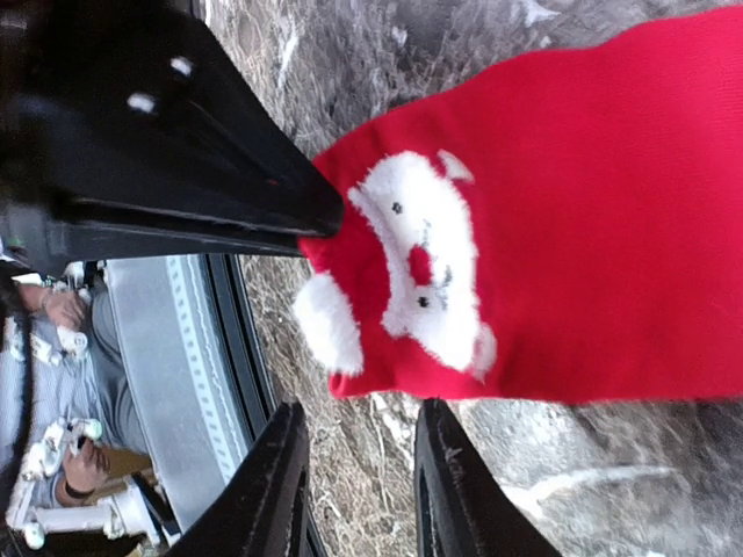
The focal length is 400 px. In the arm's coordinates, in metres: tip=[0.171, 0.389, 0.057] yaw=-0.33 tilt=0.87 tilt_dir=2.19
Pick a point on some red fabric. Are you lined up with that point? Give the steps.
Red fabric: at (601, 151)
Spot straight below the gripper: (461, 371)
Gap right in the image ≈ 0.036 m
Gap up in the image ≈ 0.058 m
Image right, in the arm's axes = (cos(yaw), sin(yaw)) = (cos(-0.33), sin(-0.33)) = (0.946, -0.324)
Image up, in the arm's axes = (-sin(yaw), cos(yaw)) = (0.324, 0.946)
Move = gap right × image right + gap up × image up = 0.036 × (0.946, -0.324) + 0.058 × (0.324, 0.946) = (0.053, 0.043) m
Target = tip + move = (0.171, 0.389) + (0.053, 0.043) = (0.224, 0.432) m
Distance to move = √(0.053² + 0.043²) = 0.068 m
Lined up (within 0.02 m)? 0.068 ≥ 0.02, so no
